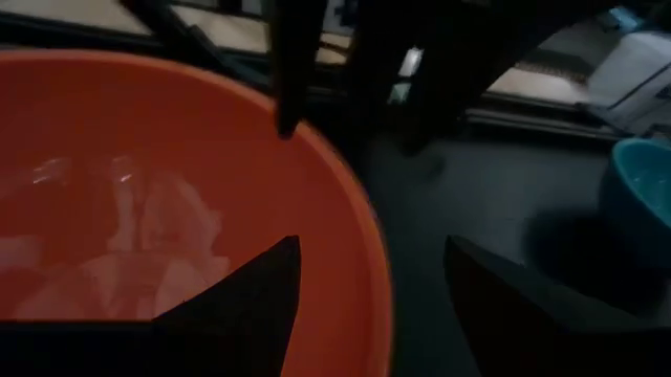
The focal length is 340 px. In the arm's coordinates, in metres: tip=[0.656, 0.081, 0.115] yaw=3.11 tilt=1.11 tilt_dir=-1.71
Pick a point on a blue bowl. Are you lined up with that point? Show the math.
Blue bowl: pixel (634, 195)
Where the gripper would land, going straight down: (356, 273)
Error right in the image ≈ 0.247 m
Error up in the image ≈ 0.123 m
Image right, in the arm's axes = (cos(yaw), sin(yaw)) = (cos(3.11), sin(3.11)) = (-1.000, 0.032)
Image up, in the arm's axes = (-sin(yaw), cos(yaw)) = (-0.032, -1.000)
Move = error right * image right + error up * image up = 0.247 * (-1.000, 0.032) + 0.123 * (-0.032, -1.000) = (-0.251, -0.115) m
Target = tip + move = (0.656, 0.081) + (-0.251, -0.115) = (0.405, -0.034) m
Distance to move = sqrt((-0.251)^2 + (-0.115)^2) = 0.276 m
Lined up (within 0.02 m)? 0.276 >= 0.02, so no
